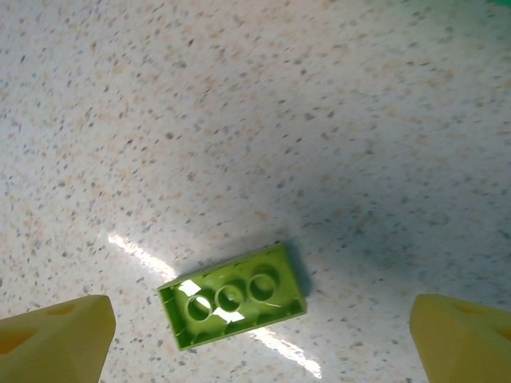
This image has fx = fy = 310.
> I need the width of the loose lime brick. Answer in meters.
0.033 m
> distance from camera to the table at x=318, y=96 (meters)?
0.145 m
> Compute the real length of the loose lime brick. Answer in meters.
0.064 m
